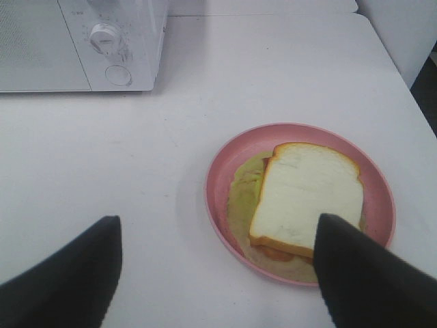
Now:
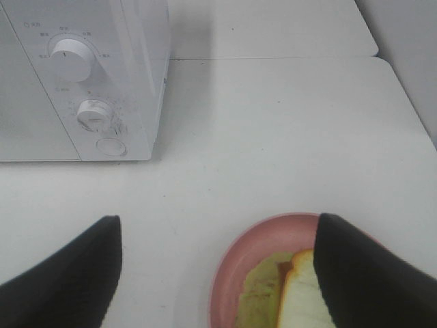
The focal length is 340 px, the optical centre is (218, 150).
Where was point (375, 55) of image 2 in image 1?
[356, 11]
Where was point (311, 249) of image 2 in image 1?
[291, 142]
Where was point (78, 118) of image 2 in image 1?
[91, 39]
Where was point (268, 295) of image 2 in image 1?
[255, 180]
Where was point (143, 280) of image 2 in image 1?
[148, 178]
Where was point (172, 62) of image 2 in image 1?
[170, 18]
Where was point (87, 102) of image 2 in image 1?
[98, 25]
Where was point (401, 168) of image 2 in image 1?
[374, 96]
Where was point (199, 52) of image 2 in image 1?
[195, 11]
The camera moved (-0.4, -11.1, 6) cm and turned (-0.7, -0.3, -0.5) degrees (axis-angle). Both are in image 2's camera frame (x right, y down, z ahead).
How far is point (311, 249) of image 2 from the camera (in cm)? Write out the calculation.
Match in image 1: (291, 142)
Lens distortion: small
Without the rotation = (291, 142) rotated by (0.7, 0.3, 0.5) degrees = (293, 138)
Parallax in y = 138 - 249 = -111 px
Pixels from centre = 138 - 150 = -12 px
Depth = (focal length * move down - pixels from centre * move ahead) / parallax = (340 * (-11.1) - (-12) * 6) / (-111) = (-3774 - (-72)) / (-111) = -3702 / (-111) = 33.4 cm
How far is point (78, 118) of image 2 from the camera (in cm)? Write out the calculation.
Match in image 1: (91, 39)
Lens distortion: small
Without the rotation = (91, 39) rotated by (0.7, 0.3, 0.5) degrees = (94, 34)
Parallax in y = 34 - 118 = -84 px
Pixels from centre = 34 - 150 = -116 px
Depth = (focal length * move down - pixels from centre * move ahead) / parallax = (340 * (-11.1) - (-116) * 6) / (-84) = (-3774 - (-696)) / (-84) = -3078 / (-84) = 36.6 cm
